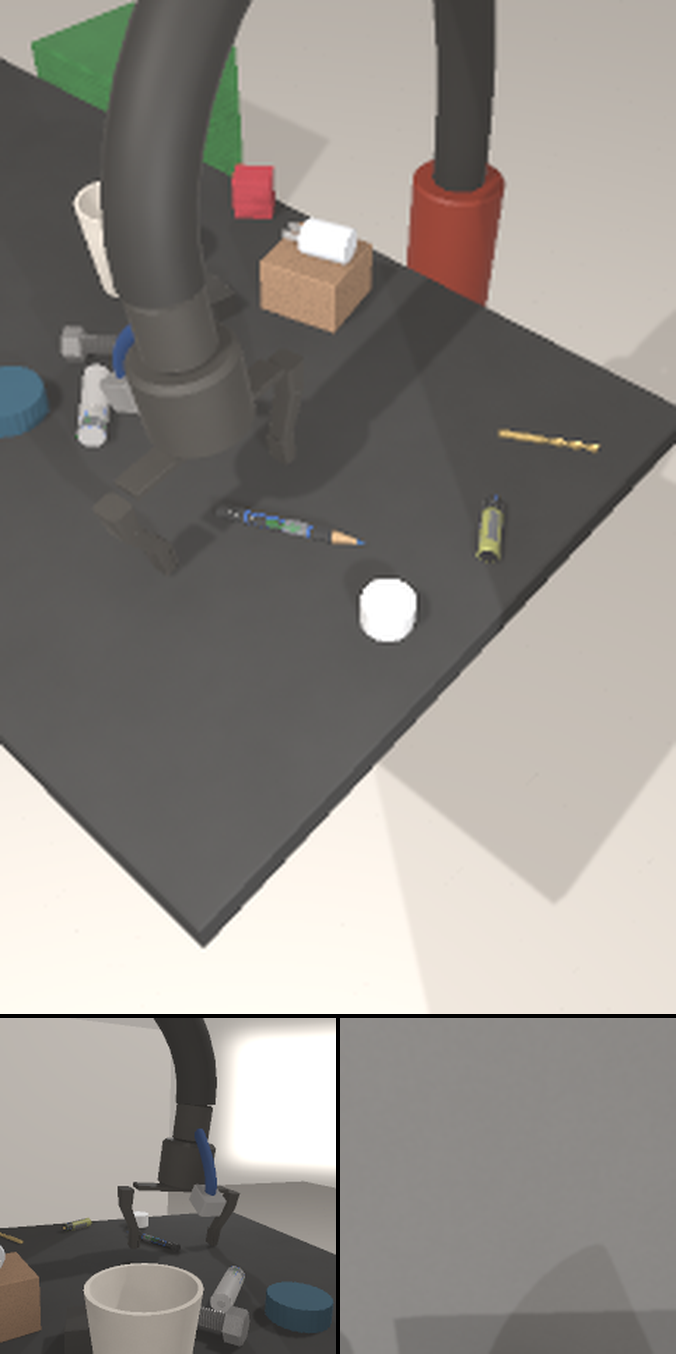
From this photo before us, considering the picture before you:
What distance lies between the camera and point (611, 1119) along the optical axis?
0.257 feet

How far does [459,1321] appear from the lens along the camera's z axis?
0.288ft

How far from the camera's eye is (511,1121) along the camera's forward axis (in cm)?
7.8

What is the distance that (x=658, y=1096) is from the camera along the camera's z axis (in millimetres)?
77

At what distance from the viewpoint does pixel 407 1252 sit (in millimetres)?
84

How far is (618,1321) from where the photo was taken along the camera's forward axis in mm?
89
